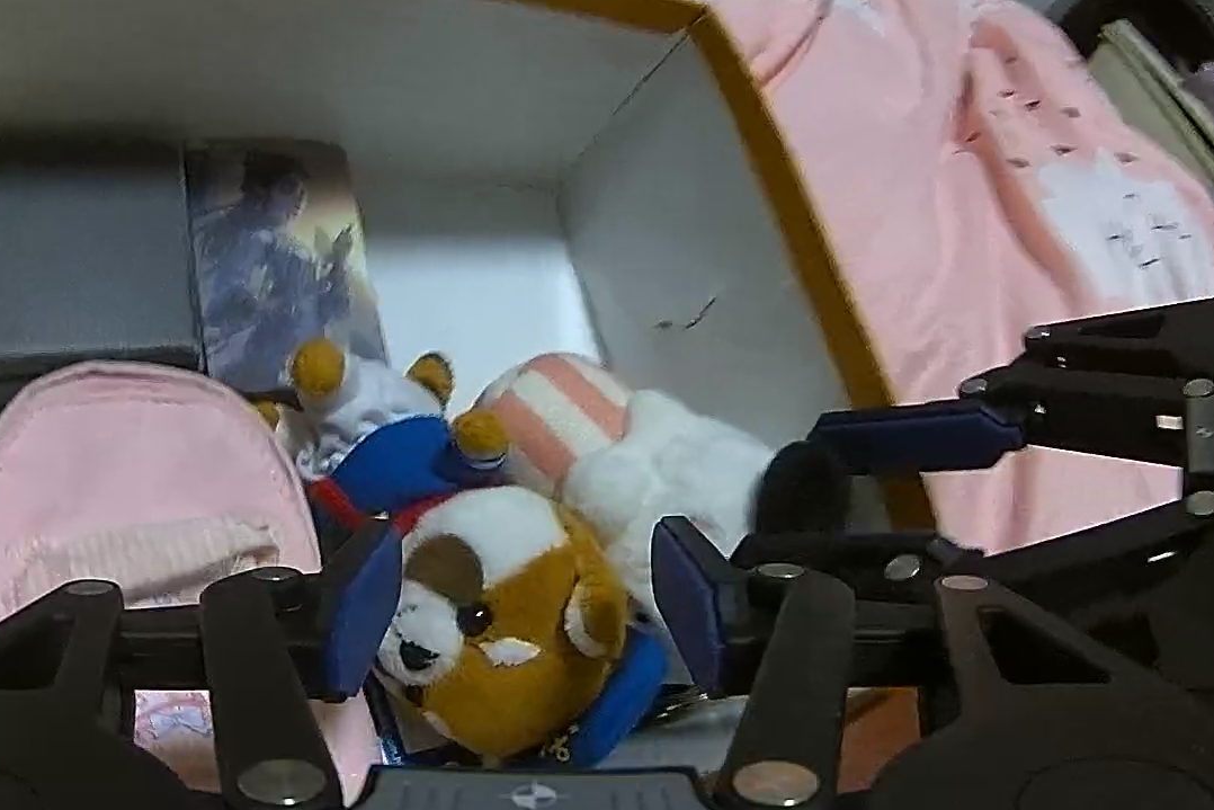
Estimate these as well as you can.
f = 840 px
Quick one: the brown plush dog at pixel (506, 634) wider than 3 centimeters?
[a] No [b] Yes
-> b
right or left: where does the box at pixel (569, 161) have to go to get to the pink pouch at pixel (112, 466)?
[a] right [b] left
-> b
Look at the box at pixel (569, 161). Is the pink pouch at pixel (112, 466) farther from the camera than that, or closer?
[a] closer [b] farther
-> a
In terms of the image's left and right, which way does the brown plush dog at pixel (506, 634) go to reach the pink pouch at pixel (112, 466)?
[a] right [b] left
-> b
